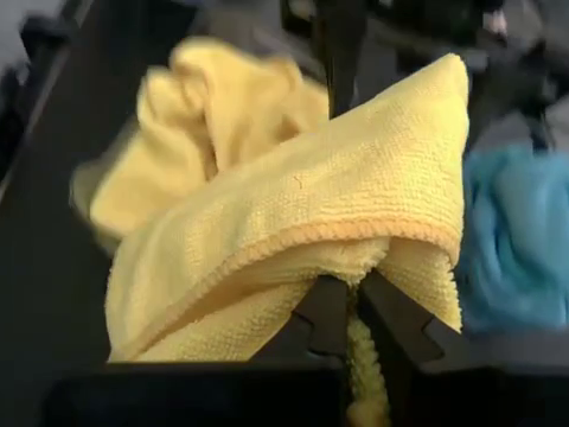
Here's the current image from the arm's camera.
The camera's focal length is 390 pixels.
I need to know if the surface at 75,260 is closer than 80 cm to the camera. Reply YES or NO.
YES.
Let me know whether the surface at 232,33 is farther from the camera than 100 cm. Reply YES or NO.
NO.
How far away from the viewer does the surface at 327,284 sit? I need it in cm.
9
